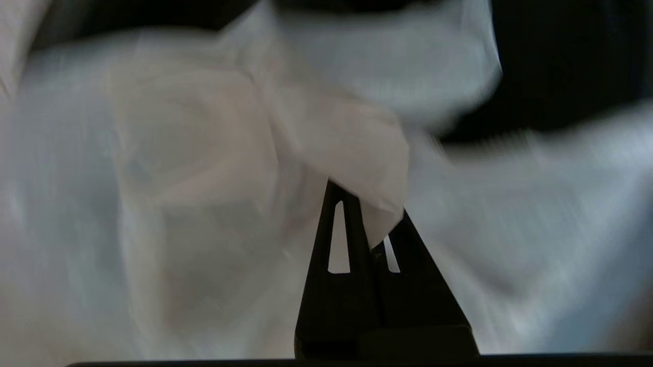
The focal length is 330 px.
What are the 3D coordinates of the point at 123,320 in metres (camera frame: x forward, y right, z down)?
(0.478, -0.286, 0.192)

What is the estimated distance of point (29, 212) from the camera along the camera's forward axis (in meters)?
0.39

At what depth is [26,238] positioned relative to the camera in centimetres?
40.2

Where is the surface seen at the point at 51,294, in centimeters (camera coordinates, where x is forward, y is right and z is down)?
(44.4, -35.9, 14.2)

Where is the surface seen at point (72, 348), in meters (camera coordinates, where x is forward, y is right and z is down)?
(0.487, -0.365, 0.235)

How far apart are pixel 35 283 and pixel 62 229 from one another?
94 mm

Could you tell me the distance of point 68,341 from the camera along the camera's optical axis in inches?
18.93

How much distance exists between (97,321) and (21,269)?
120mm

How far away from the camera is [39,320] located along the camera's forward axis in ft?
1.50

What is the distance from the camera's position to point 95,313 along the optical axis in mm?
470

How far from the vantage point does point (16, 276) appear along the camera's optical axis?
0.42 metres

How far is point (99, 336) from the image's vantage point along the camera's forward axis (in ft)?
1.59

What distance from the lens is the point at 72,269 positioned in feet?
1.43

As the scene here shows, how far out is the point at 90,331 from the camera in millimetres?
480
